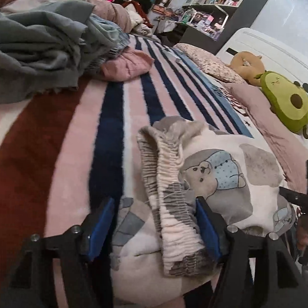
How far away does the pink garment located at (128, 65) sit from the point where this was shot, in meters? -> It's roughly 0.271 meters from the lens.
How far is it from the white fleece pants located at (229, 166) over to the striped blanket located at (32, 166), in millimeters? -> It comes to 181 millimeters.
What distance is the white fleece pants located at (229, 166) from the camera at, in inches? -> Estimated at 5.1 inches.
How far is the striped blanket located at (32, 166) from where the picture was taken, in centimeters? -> 10.2 centimeters from the camera.
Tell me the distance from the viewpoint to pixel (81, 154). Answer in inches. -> About 5.3 inches from the camera.
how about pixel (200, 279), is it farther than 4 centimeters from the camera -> Yes.
